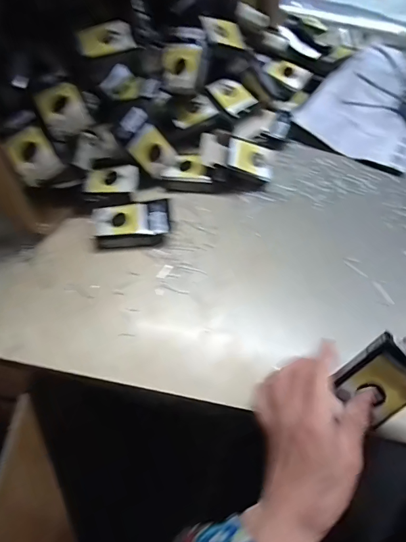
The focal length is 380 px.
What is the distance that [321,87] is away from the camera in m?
0.65

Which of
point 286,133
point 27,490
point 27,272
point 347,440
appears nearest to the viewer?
point 347,440

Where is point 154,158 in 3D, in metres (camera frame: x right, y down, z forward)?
(-0.067, -0.155, 0.525)

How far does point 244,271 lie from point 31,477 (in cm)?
33.2

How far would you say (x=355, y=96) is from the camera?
63.2cm

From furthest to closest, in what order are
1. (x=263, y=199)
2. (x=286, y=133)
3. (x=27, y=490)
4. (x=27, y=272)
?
(x=286, y=133), (x=263, y=199), (x=27, y=272), (x=27, y=490)

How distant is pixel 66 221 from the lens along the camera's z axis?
0.50 metres

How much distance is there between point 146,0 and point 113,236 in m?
0.32

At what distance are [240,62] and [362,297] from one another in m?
0.39

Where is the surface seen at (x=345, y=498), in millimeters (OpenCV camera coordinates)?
(101, 162, 270)

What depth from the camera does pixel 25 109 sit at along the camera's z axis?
0.46 meters

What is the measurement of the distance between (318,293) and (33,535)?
415 mm

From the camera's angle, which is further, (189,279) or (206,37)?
(206,37)

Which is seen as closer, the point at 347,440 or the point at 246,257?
the point at 347,440

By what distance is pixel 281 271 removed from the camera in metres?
0.47

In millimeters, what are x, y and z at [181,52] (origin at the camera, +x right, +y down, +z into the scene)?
(-30, -302, 526)

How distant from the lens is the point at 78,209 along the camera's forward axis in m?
0.51

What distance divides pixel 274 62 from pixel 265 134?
0.13m

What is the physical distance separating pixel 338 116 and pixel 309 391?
0.48 meters

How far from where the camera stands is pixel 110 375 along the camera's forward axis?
15.32 inches

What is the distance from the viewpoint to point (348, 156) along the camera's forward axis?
578 mm

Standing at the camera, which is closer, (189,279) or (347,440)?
(347,440)

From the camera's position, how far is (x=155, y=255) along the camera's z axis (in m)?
0.48
